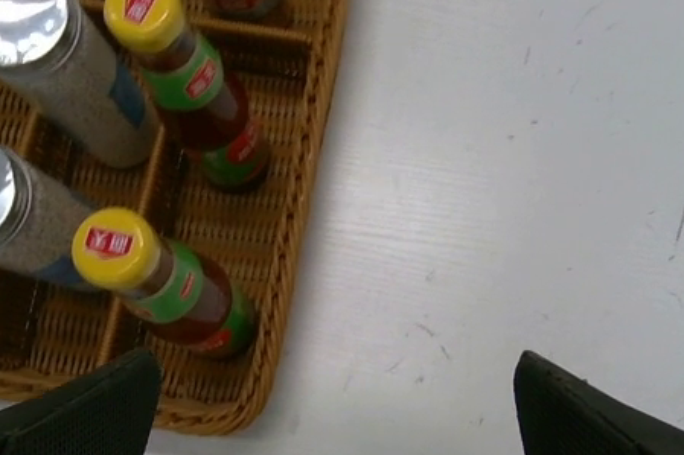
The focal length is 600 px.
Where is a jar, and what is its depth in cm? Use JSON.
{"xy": [26, 29], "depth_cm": 29.9}
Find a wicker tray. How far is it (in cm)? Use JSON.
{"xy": [26, 334], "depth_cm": 42.3}
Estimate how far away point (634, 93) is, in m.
0.457
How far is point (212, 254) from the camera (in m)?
0.441
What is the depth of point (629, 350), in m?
0.430
